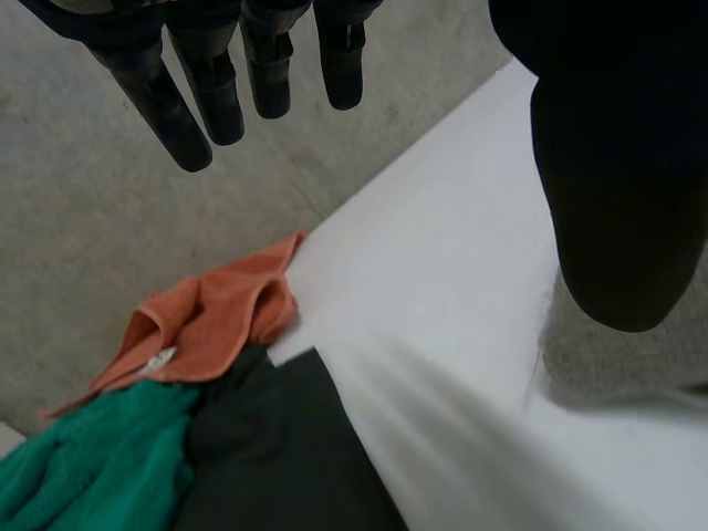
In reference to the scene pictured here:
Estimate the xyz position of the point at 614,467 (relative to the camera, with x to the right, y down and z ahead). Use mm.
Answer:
(134, 102, 222)

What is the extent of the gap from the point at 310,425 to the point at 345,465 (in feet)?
0.19

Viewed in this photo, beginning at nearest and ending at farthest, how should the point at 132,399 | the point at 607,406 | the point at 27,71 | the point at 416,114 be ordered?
the point at 607,406
the point at 132,399
the point at 27,71
the point at 416,114

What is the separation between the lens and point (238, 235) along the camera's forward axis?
0.72 m

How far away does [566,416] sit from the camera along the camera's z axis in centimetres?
25.7

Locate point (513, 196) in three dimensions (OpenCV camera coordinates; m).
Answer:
(0.172, -0.079, 0.470)

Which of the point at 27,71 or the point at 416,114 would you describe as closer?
the point at 27,71

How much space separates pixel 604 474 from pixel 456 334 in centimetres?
15.1

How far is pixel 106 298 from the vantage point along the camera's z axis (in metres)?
0.67

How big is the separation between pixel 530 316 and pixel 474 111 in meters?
0.52

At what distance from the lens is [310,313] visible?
0.51 meters

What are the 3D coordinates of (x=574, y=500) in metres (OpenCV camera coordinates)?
(0.112, 0.118, 0.220)

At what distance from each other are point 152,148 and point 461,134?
476 millimetres

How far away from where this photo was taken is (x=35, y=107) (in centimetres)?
57.8

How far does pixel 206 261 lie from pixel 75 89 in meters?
0.30

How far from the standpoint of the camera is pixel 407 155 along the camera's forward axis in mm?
776

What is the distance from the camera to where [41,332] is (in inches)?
25.50

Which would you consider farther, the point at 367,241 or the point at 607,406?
the point at 367,241

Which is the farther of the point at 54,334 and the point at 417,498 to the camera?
the point at 54,334

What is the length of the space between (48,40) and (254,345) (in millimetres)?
494

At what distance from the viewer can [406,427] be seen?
310 millimetres

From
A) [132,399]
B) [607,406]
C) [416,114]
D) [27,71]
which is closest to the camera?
[607,406]

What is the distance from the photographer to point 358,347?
0.40m
